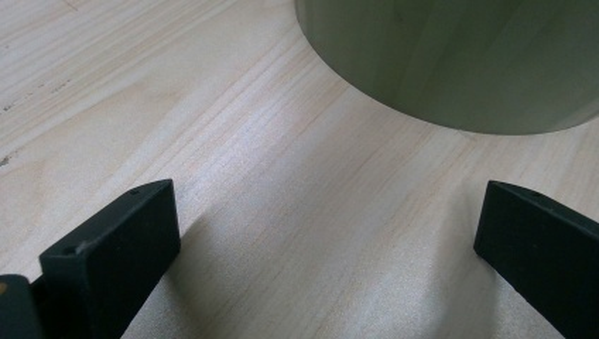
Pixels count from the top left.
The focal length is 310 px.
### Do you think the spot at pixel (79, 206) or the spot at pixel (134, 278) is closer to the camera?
Weighing the spot at pixel (79, 206) against the spot at pixel (134, 278) for camera distance, the nearer is the spot at pixel (134, 278).

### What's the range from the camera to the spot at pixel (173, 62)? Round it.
The distance from the camera to the spot at pixel (173, 62) is 13 centimeters.

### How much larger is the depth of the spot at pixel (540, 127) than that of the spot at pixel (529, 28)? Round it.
Taking the spot at pixel (529, 28) as the reference, the spot at pixel (540, 127) is farther away by 4 centimeters.

